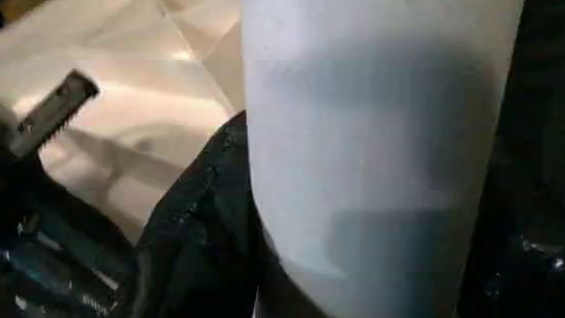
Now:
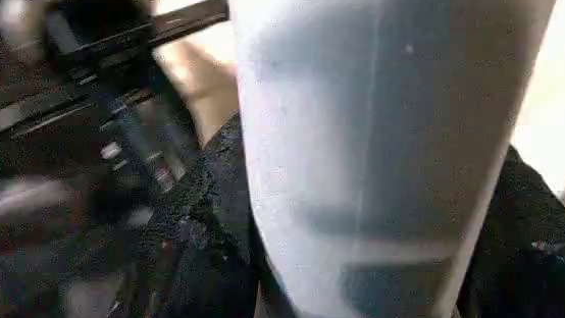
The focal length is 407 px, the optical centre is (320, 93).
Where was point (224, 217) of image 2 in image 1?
on the gripper
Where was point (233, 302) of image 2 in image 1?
on the gripper
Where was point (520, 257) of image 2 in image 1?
on the gripper
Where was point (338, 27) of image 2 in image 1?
moved
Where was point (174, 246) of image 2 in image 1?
on the gripper
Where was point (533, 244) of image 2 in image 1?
on the gripper
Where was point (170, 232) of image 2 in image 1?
on the gripper
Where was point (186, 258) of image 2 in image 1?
on the gripper
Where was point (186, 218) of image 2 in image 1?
on the gripper
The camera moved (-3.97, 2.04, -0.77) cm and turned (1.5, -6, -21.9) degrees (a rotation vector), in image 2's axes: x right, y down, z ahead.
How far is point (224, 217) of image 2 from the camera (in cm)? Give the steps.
In image 1: it moves with the camera, so can't triangulate
Depth by eye ~ 6.8 cm
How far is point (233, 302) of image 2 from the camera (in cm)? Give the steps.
In image 1: it moves with the camera, so can't triangulate
Depth by eye ~ 6.6 cm
